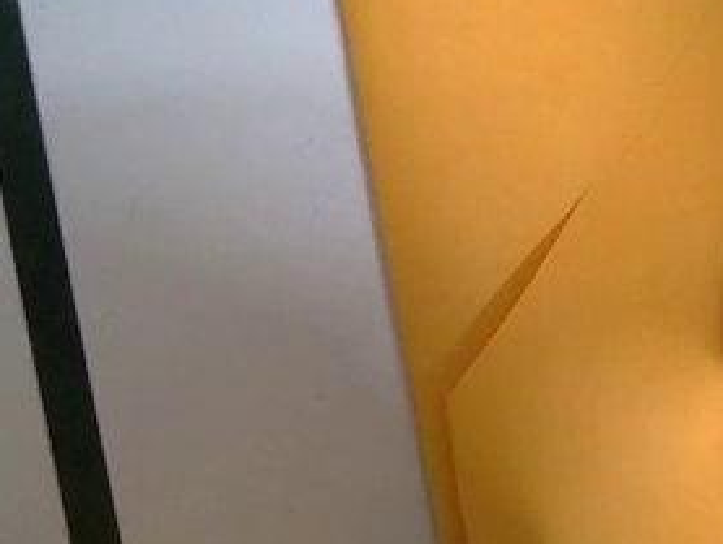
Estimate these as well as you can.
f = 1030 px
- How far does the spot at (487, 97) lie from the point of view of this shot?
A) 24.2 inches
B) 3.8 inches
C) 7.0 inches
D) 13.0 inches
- B
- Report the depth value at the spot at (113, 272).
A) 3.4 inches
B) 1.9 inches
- A
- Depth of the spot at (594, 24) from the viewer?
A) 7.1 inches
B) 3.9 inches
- B
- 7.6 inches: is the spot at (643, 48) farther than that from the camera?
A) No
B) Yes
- A
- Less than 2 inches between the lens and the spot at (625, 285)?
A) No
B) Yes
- A
